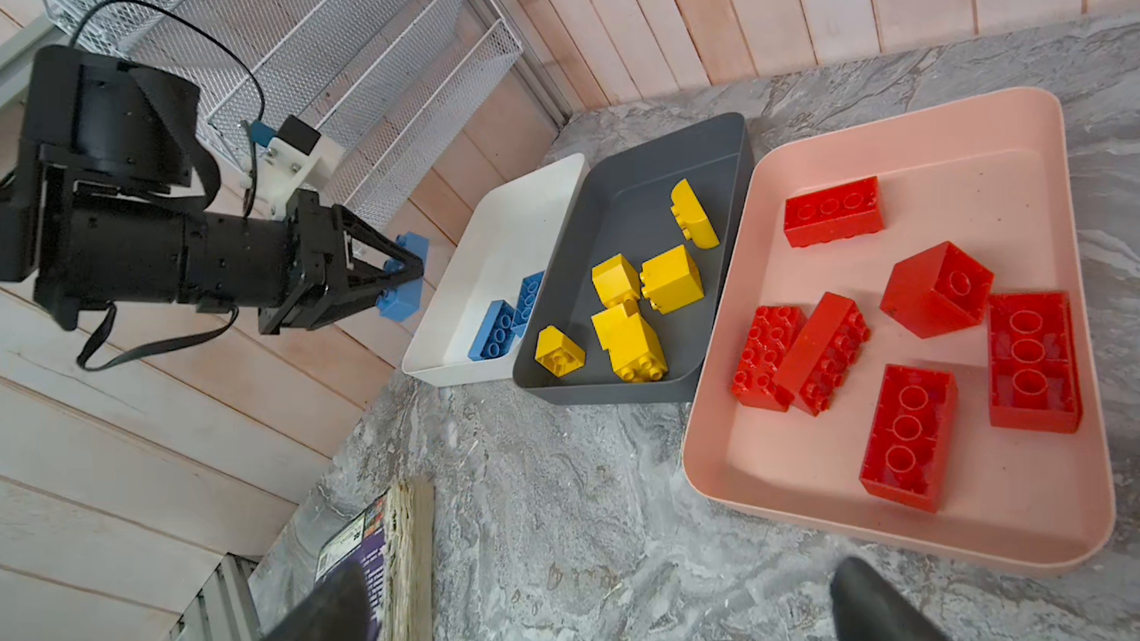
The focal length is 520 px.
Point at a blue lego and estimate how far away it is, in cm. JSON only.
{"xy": [493, 338], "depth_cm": 52.1}
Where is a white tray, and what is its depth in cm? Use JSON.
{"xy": [514, 232], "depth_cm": 68.4}
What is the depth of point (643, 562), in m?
0.327
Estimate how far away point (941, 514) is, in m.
0.252
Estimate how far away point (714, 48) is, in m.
0.614
